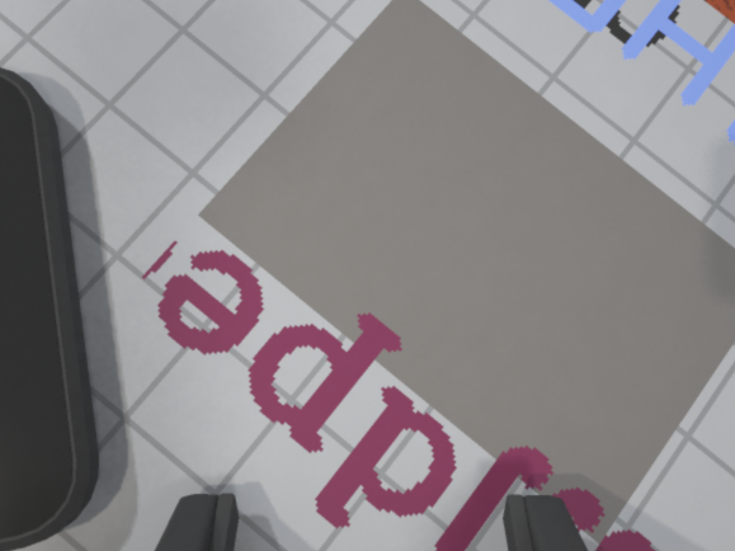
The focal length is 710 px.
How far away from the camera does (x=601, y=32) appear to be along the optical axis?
0.429 feet

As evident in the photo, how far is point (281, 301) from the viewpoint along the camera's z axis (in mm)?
116

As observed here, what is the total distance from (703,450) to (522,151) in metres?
0.058

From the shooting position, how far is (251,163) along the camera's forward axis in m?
0.120

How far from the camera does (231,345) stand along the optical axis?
4.49 inches

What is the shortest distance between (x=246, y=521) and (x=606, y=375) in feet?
0.206

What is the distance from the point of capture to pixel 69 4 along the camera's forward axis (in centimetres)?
12.1

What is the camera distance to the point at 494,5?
0.424 feet

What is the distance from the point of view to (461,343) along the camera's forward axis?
0.388 ft

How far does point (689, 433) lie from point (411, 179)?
63mm

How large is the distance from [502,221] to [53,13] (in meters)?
0.085

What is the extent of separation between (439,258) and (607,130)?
3.9cm

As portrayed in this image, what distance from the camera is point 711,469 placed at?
0.119 m

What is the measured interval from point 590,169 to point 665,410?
0.043 meters

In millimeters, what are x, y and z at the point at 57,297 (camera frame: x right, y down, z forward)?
(-46, 3, 105)

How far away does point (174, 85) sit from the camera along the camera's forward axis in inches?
4.74

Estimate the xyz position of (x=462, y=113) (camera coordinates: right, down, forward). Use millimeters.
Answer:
(17, -28, 125)

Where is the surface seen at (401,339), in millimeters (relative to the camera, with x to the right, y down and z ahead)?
(6, 11, 117)
